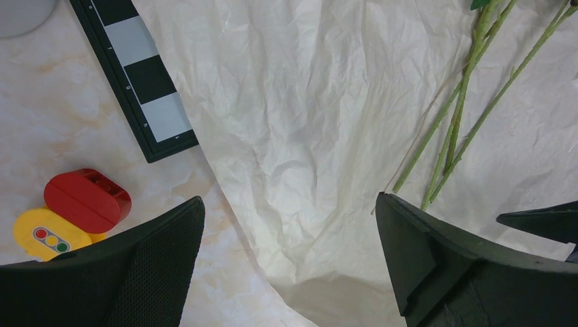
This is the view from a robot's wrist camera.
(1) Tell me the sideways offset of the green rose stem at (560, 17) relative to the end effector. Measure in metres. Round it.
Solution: I'd say 0.33 m right.
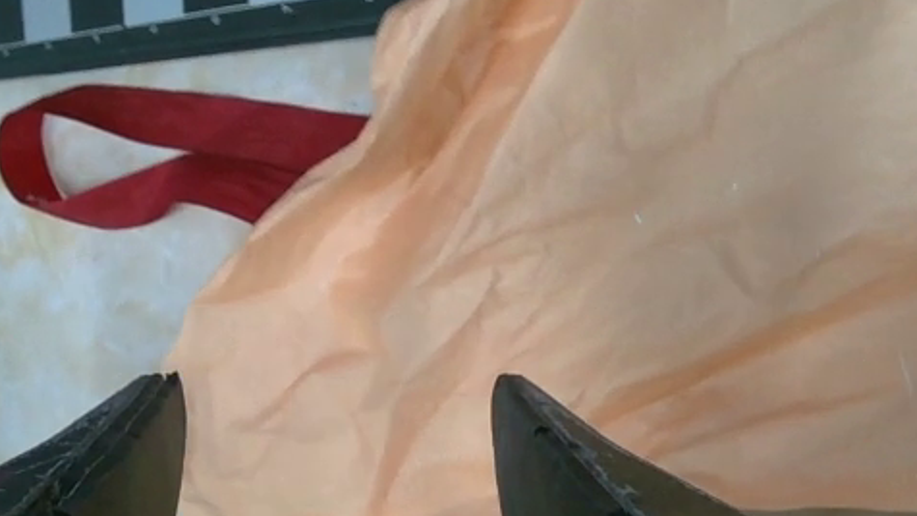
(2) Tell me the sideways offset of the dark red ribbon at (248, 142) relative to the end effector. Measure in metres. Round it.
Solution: I'd say 0.04 m left.
